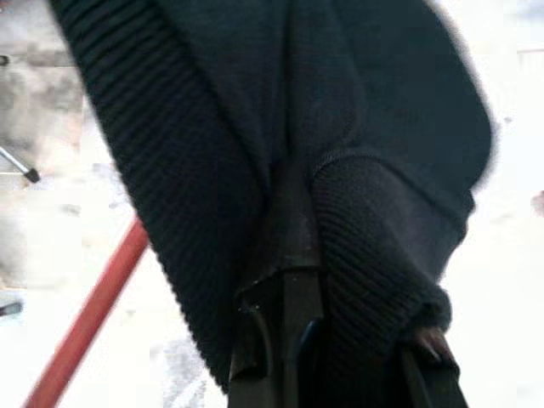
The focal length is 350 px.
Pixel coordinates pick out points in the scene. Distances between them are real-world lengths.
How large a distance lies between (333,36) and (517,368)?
73.9 cm

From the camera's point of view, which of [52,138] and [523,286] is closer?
[523,286]

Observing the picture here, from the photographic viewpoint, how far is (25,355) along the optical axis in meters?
0.785

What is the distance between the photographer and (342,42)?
10.8 centimetres

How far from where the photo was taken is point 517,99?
725 mm

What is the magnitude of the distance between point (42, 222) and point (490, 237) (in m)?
1.020

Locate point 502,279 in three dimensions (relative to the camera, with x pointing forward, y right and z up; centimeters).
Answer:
(66.7, 45.4, -15.7)

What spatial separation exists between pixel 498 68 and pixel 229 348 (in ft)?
2.949

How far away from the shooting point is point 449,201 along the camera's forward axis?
4.50 inches

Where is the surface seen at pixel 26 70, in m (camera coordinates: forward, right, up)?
(0.943, -0.684, 0.361)

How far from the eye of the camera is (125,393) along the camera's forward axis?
2.385ft

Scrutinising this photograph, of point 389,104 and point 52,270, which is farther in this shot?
point 52,270

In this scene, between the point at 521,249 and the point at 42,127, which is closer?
the point at 521,249

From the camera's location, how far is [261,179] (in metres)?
0.079

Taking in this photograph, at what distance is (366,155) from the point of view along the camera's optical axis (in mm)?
95

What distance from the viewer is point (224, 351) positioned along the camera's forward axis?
0.064 m

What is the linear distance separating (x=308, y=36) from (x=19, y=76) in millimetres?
1144
